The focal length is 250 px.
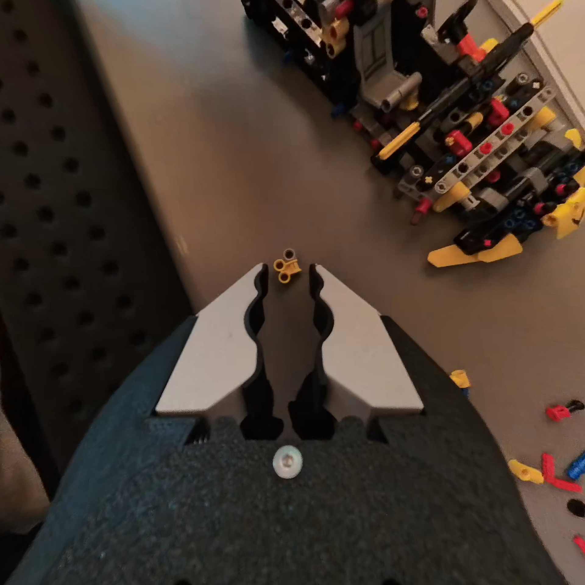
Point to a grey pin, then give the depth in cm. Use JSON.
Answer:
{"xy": [289, 254], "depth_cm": 15.9}

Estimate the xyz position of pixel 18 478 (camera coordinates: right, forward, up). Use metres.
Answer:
(-0.211, 0.189, -0.143)

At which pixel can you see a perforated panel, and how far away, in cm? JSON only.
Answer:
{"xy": [47, 189], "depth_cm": 14.2}

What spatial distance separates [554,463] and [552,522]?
0.04m

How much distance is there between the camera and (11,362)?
17.6 centimetres

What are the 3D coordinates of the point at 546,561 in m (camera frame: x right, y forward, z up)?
(0.042, 0.041, -0.045)

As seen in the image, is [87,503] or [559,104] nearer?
[87,503]

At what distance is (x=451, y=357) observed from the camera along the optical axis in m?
0.16

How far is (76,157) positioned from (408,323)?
8.85 inches

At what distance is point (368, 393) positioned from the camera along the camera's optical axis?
6.7 centimetres

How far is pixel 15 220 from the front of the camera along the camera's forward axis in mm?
142

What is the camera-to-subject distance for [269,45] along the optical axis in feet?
0.55

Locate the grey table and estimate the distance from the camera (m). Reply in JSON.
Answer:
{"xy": [253, 158], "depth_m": 0.164}

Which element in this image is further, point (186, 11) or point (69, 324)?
point (186, 11)

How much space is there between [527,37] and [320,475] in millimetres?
214

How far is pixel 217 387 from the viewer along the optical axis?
0.07m

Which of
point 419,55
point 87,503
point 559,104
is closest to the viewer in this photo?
point 87,503

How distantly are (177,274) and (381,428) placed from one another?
144 mm

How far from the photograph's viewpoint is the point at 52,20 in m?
0.15

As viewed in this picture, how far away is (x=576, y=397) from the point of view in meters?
0.15
